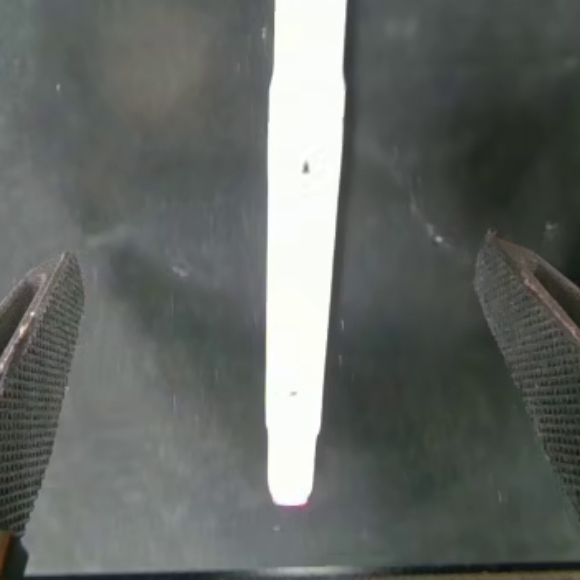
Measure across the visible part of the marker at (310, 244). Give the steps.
Physical size ≈ 1.7 cm
Edge pixels: (266, 244), (335, 245)
Size in the image = √((335 − 266)² + (245 − 244)²) = 69 px
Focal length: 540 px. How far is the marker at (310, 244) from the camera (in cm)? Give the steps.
Depth = focal length × physical size ÷ size in the image = 540 × 1.7 ÷ 69 = 13.3 cm
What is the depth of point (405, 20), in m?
0.111
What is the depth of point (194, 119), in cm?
12.3
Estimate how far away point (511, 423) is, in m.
0.161
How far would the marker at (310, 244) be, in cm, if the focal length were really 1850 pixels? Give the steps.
Depth = focal length × physical size ÷ size in the image = 1850 × 1.7 ÷ 69 = 45.6 cm
